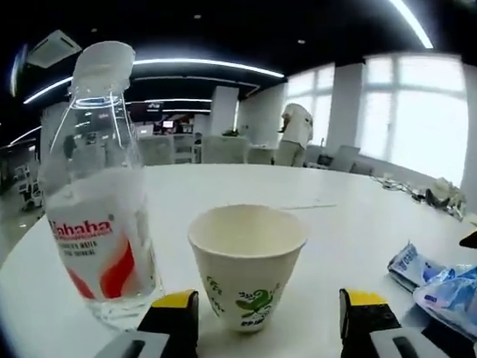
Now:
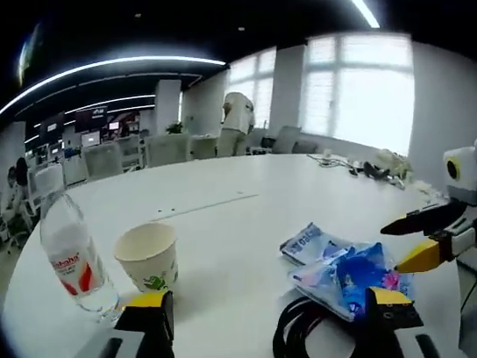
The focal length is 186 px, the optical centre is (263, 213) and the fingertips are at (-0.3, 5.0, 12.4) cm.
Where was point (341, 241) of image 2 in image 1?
[434, 264]
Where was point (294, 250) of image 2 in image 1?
[401, 268]
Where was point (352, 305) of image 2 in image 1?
out of view
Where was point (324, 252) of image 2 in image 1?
[424, 273]
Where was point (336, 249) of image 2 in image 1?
[435, 271]
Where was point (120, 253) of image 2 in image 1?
[201, 238]
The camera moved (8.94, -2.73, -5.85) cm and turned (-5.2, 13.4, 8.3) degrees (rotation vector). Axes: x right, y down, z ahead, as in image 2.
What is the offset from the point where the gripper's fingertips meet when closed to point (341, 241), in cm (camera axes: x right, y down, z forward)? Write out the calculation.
In image 1: (434, 264)
Lens distortion: too large to triangulate
Estimated depth ≈ 31.4 cm
Right of the camera ≈ 14.1 cm
Down from the camera ≈ 5.1 cm
Offset = (right, down, depth) - fingertips = (14.1, 5.1, 31.4) - (-0.3, 5.0, 12.4) = (14.4, 0.1, 19.0) cm
Between the fingers? no
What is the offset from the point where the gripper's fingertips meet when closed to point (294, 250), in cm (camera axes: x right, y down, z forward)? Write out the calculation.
In image 1: (401, 268)
Lens distortion: too large to triangulate
Estimated depth ≈ 28.4 cm
Right of the camera ≈ 4.8 cm
Down from the camera ≈ 5.8 cm
Offset = (right, down, depth) - fingertips = (4.8, 5.8, 28.4) - (-0.3, 5.0, 12.4) = (5.1, 0.8, 16.0) cm
Between the fingers? no
